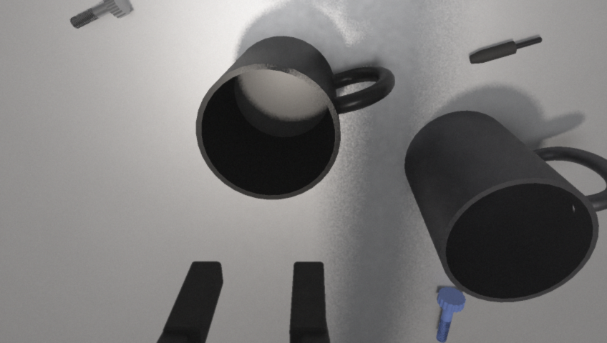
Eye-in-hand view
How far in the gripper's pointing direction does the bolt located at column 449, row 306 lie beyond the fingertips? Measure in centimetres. About 19.4cm
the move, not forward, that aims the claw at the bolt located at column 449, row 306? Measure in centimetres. 13.9cm right and 18.7cm down
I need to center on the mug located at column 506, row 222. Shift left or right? Right
